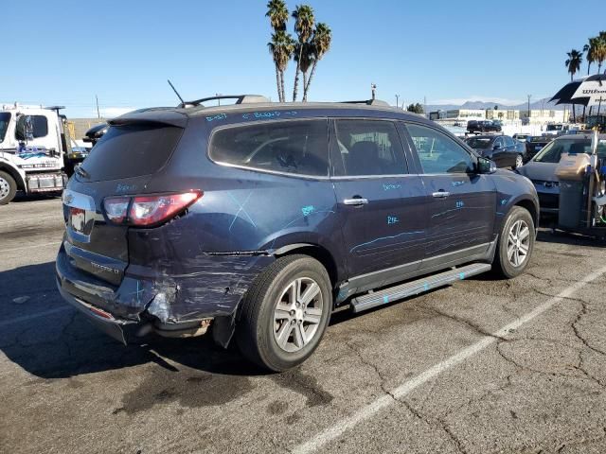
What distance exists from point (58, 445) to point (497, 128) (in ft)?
142

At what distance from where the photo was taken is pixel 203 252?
313 centimetres

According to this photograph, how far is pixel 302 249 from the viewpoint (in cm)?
364

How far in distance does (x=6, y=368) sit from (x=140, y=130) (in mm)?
2024

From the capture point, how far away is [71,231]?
3.74 m

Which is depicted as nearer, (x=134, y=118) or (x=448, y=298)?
(x=134, y=118)

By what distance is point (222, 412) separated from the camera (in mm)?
3098

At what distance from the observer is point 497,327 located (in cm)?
433

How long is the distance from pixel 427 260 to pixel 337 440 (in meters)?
2.19

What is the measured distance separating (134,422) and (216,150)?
173cm

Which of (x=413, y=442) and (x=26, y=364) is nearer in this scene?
(x=413, y=442)

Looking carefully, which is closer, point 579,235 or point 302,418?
point 302,418

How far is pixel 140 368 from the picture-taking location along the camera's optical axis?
373cm

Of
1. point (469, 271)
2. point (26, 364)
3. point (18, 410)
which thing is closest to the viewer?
point (18, 410)

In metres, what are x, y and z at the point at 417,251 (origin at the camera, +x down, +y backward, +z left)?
(0.21, -4.43, -0.99)

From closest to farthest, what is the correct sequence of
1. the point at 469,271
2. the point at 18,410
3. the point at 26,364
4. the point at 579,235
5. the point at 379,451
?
the point at 379,451 < the point at 18,410 < the point at 26,364 < the point at 469,271 < the point at 579,235

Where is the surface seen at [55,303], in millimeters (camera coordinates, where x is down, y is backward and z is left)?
(774, -5199, 2516)

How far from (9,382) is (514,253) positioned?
4.91m

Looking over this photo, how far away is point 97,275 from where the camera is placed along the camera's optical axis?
11.2 feet

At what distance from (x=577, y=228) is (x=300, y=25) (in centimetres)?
3381

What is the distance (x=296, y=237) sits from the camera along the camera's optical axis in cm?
347

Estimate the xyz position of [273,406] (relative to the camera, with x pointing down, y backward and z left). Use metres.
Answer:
(1.11, -3.16, 0.18)

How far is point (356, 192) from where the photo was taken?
154 inches
